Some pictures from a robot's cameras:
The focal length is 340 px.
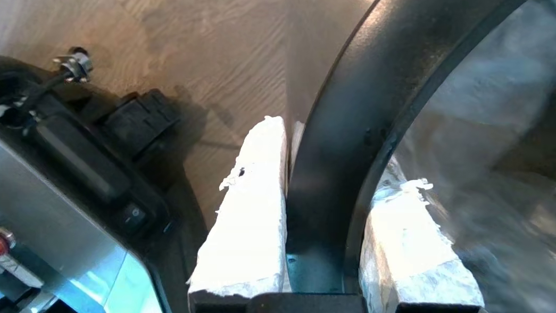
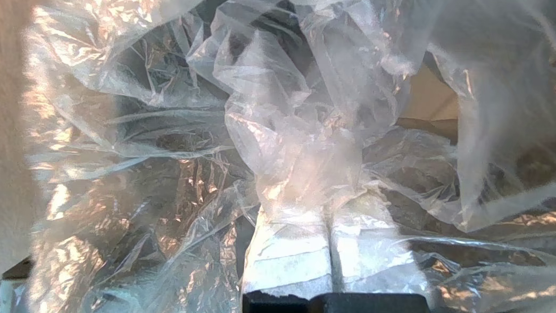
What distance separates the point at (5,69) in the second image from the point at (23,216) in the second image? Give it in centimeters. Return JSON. {"result_cm": 34.4}
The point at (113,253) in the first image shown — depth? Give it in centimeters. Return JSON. {"result_cm": 31.7}
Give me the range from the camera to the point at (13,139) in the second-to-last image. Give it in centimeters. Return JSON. {"result_cm": 28.9}
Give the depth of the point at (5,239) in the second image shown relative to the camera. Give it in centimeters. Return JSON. {"result_cm": 88.0}
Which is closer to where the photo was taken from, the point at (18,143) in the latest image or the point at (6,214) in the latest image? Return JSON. {"result": "point at (18,143) in the latest image"}
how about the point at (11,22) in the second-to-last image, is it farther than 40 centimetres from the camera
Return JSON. {"result": true}
